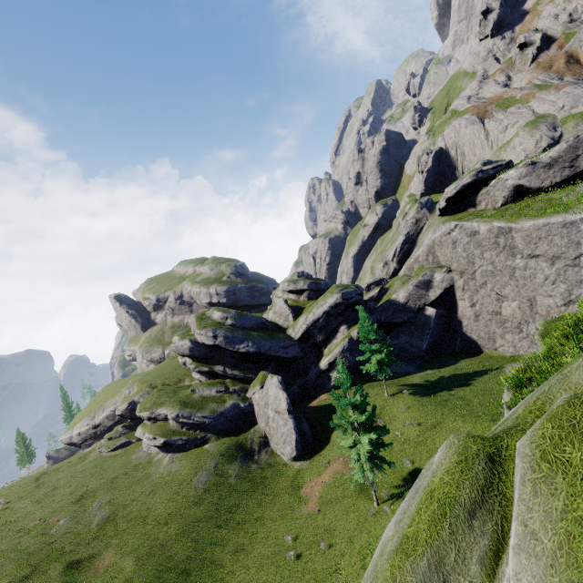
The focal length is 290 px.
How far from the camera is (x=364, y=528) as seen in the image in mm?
19922

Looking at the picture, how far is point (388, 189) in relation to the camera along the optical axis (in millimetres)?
78625

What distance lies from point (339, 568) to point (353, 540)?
6.32 feet

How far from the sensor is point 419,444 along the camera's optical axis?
2553cm

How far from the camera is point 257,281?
234 feet

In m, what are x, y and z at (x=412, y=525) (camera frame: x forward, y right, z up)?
(3.93, 1.63, -3.15)

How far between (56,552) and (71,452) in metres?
53.3

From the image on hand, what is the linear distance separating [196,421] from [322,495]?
57.1ft

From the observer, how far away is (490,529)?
356cm

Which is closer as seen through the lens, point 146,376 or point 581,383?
point 581,383

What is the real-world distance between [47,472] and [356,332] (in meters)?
44.9

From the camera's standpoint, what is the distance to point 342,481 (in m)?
25.7

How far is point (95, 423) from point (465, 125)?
86445 millimetres

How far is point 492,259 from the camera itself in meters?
34.6

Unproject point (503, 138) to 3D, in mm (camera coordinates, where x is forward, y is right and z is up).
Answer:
(51562, 37463, 27151)

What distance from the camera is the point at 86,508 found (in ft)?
93.9

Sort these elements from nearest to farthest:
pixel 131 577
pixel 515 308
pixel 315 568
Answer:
pixel 315 568 < pixel 131 577 < pixel 515 308

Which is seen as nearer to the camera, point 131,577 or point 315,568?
point 315,568

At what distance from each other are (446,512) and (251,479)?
3121 cm

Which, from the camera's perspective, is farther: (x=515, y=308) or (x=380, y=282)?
(x=380, y=282)

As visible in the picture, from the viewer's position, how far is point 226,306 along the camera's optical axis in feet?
210

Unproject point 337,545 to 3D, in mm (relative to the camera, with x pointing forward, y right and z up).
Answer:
(20047, 3164, -17447)

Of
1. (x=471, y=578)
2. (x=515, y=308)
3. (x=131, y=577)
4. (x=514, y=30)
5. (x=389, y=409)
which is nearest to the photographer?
(x=471, y=578)
